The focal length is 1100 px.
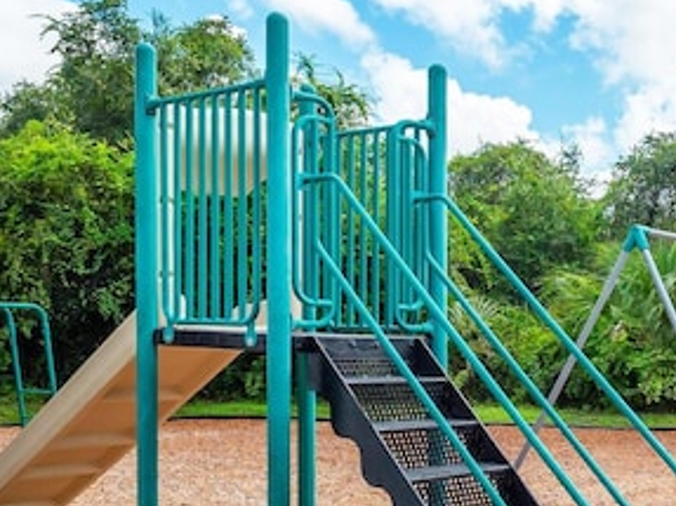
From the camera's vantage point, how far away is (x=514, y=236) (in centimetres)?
1869

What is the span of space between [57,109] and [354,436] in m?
14.5

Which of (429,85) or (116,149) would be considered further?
(116,149)

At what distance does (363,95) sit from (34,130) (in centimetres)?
432

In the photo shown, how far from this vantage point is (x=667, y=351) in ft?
41.5

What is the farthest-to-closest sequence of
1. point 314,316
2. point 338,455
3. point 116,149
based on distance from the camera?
point 116,149, point 338,455, point 314,316

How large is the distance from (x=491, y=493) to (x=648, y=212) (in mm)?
16587

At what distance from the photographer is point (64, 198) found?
45.1 ft

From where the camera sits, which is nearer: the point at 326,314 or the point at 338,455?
the point at 326,314

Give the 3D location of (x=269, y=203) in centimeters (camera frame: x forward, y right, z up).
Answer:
(372, -22, 16)

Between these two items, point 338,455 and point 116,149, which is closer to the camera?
point 338,455

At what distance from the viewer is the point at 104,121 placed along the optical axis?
16.3 meters

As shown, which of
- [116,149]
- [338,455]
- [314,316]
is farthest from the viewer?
[116,149]

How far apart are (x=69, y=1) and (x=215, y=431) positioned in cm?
794

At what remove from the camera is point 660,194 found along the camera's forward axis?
18634mm

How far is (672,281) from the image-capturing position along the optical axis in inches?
458

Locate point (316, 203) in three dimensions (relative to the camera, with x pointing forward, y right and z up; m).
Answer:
(3.91, -0.07, 0.17)

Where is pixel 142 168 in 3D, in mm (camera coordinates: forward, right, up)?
(4235, -712, 309)

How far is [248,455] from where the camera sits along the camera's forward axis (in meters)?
9.75

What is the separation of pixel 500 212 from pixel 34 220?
802 cm

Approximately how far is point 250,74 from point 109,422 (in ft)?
40.3

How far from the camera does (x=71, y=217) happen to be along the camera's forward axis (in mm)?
13559

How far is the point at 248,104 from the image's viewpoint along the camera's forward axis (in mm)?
4550
